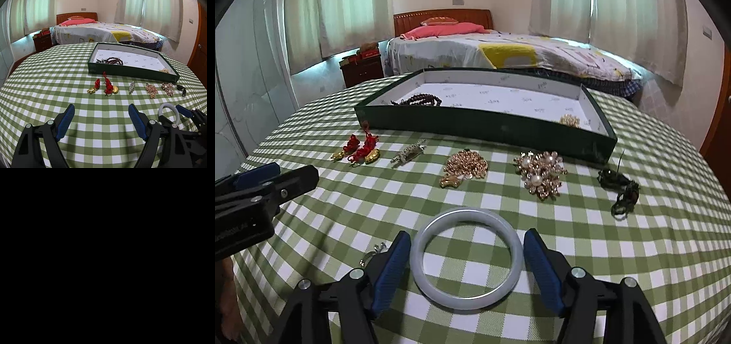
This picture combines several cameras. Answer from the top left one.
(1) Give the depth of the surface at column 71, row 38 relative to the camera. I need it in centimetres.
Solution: About 96.6 cm.
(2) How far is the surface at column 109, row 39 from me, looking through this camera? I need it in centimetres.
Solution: About 54.3 cm.
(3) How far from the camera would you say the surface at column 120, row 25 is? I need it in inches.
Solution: About 57.1 in.
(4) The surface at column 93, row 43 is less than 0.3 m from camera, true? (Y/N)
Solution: N.
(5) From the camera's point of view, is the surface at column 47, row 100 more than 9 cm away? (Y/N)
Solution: Y.
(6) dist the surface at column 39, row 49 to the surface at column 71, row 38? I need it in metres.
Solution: About 1.216 m.
